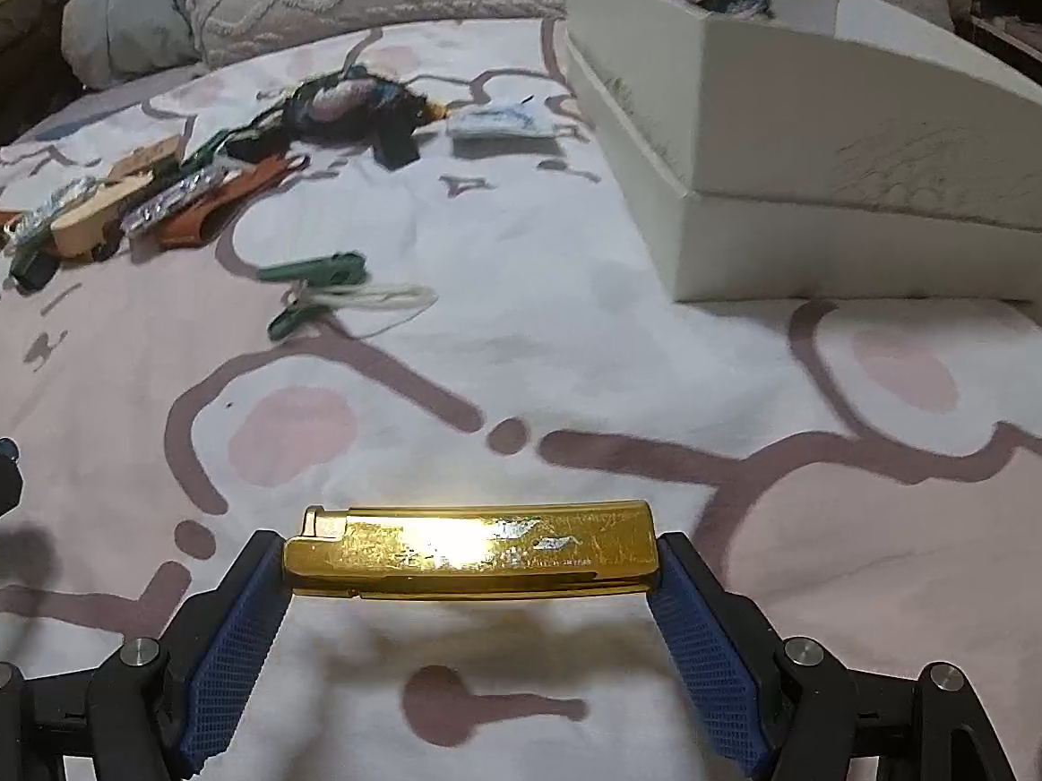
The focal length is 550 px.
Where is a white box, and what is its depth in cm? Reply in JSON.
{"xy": [832, 148], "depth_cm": 15.9}
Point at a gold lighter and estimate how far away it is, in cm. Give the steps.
Location: (459, 552)
Opposite edges: (469, 507), (471, 598)
Size in the image = √((471 − 469)² + (598 − 507)²) = 91 px
True size ≈ 1.8 cm
Depth = focal length × true size ÷ size in the image = 550 × 1.8 ÷ 91 = 10.9 cm
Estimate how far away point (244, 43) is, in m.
0.670
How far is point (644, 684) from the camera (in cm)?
11.3
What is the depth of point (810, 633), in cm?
11.1
